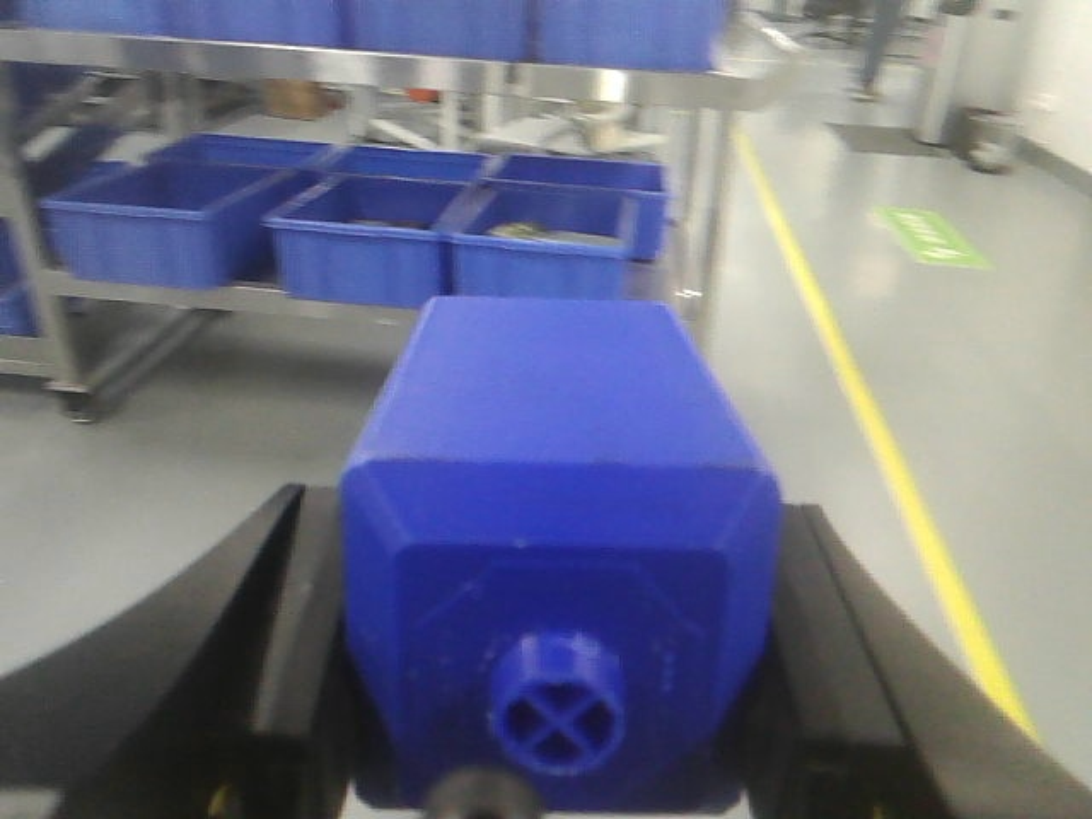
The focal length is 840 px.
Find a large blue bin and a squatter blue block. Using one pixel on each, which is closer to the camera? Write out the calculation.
Large blue bin: at (335, 256), depth ~ 170.0 cm
Squatter blue block: at (563, 504), depth ~ 8.1 cm
Comparison: 8.1 < 170.0
Answer: squatter blue block
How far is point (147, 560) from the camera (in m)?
1.676
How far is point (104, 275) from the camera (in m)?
1.834
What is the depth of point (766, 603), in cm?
8.7
